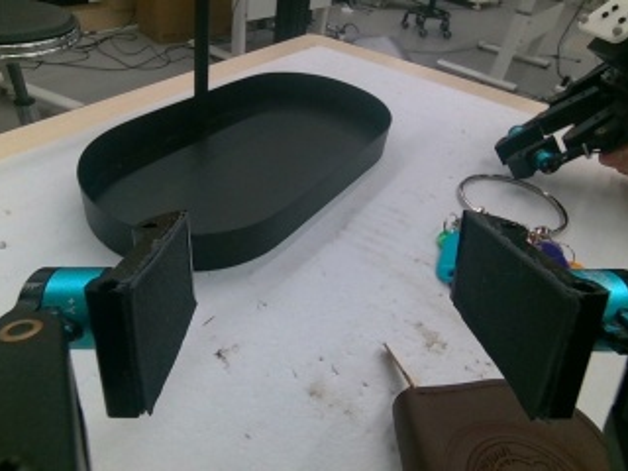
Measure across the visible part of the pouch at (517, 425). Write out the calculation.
Actual size ≈ 8.5 cm
Edges: (395, 425), (593, 425)
Apparent size = 593 - 395 = 198 px
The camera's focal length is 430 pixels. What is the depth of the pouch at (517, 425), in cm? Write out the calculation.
Distance from the camera = focal length · actual size / apparent size = 430 · 8.5 / 198 = 18.5 cm
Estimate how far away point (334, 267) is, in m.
0.274
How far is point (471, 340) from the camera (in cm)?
24.1
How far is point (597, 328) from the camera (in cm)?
7.0
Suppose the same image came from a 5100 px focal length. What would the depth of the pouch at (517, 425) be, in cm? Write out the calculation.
Distance from the camera = focal length · actual size / apparent size = 5100 · 8.5 / 198 = 218.9 cm
